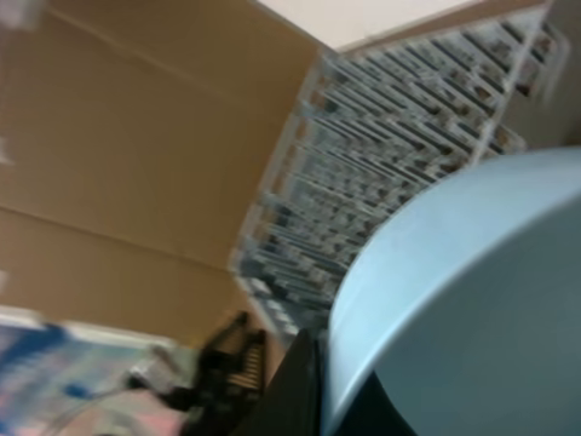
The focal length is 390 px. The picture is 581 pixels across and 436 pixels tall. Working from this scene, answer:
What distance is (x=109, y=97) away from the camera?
2.689ft

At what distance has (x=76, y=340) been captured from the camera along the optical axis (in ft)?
3.003

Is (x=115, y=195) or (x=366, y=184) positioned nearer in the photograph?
(x=366, y=184)

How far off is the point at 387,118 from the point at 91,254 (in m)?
0.685

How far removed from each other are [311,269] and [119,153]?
493 mm

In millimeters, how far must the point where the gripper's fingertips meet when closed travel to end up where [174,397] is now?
366

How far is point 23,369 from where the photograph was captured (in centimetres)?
89.8

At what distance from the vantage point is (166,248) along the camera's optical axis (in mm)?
925

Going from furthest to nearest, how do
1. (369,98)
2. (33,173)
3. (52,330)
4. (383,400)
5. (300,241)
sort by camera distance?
1. (52,330)
2. (33,173)
3. (300,241)
4. (369,98)
5. (383,400)

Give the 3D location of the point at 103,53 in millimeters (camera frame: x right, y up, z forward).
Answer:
(-366, 323, 798)

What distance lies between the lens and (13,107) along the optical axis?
779mm

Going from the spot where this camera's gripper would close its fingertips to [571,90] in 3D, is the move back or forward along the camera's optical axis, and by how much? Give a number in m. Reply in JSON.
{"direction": "forward", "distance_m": 0.243}

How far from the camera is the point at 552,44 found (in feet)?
1.058

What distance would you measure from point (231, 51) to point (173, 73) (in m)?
0.133

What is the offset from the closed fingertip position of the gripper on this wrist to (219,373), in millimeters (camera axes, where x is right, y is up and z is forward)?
(-79, -126, 317)

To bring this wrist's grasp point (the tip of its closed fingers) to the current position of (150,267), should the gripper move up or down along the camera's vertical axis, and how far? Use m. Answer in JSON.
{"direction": "down", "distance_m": 0.077}

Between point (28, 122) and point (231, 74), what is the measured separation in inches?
16.00

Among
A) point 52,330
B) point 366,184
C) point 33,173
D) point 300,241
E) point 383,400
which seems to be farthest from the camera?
point 52,330

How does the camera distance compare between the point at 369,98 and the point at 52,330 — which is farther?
the point at 52,330

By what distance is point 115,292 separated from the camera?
914 mm

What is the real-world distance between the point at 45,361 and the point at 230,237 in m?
0.482

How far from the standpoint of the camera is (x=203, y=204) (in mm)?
927

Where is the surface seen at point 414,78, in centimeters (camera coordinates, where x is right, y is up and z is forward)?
(18.2, 20.4, 55.9)

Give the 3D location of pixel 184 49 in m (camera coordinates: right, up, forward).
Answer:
(-0.219, 0.353, 0.837)

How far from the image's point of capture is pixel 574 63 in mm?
331

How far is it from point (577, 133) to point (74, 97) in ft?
2.767

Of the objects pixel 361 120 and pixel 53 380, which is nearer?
pixel 361 120
